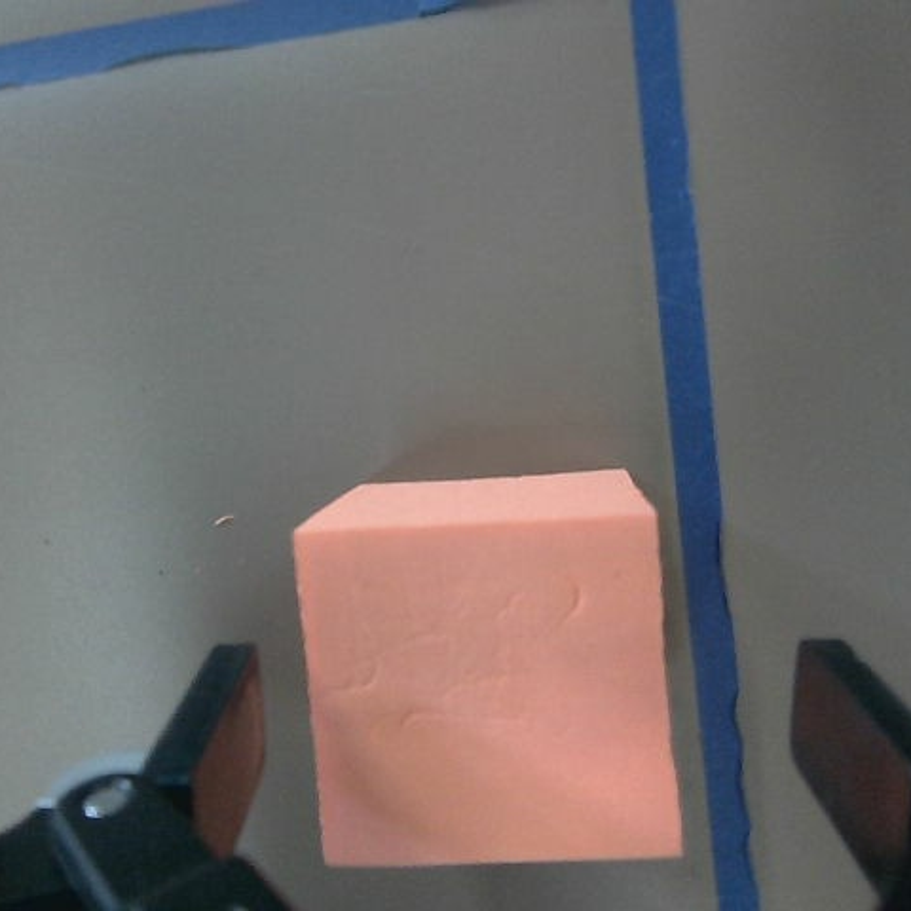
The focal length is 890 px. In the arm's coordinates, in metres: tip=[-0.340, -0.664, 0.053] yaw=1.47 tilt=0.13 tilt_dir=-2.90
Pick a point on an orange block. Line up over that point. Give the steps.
Orange block: at (486, 655)
Where the gripper would land: (525, 667)
Error right in the image ≈ -0.007 m
Error up in the image ≈ 0.005 m
Image right, in the arm's axes = (cos(yaw), sin(yaw)) = (cos(1.47), sin(1.47)) = (0.101, 0.995)
Image up, in the arm's axes = (-sin(yaw), cos(yaw)) = (-0.995, 0.101)
Move = error right · image right + error up · image up = -0.007 · (0.101, 0.995) + 0.005 · (-0.995, 0.101) = (-0.006, -0.006) m
New position = tip + move = (-0.340, -0.664) + (-0.006, -0.006) = (-0.346, -0.670) m
Length of the move = √((-0.006)² + (-0.006)²) = 0.008 m
Lined up to begin with (within 0.02 m)? 0.008 < 0.02, so yes
